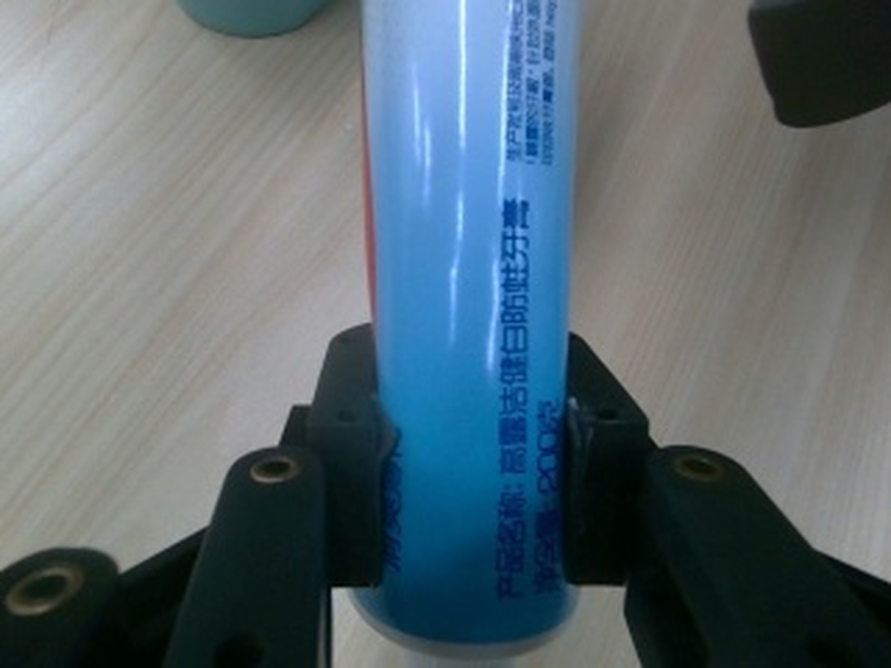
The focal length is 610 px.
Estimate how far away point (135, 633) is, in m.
0.062
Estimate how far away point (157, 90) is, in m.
0.222
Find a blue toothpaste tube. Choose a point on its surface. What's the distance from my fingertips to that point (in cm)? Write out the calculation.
Where the fingertips would meet: pixel (444, 374), depth: about 11.4 cm
Blue toothpaste tube: pixel (469, 62), depth: about 7.3 cm
Forward = object depth - fingertip depth = 7.3 - 11.4 = -4.1 cm
Right of the fingertips: about 0.0 cm
Down from the fingertips: about -4.0 cm
Straight-line distance = sqrt(forward^2 + right^2 + down^2) = sqrt((-4.1)^2 + 0.0^2 + (-4.0)^2) = 5.7 cm
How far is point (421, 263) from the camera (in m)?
0.078
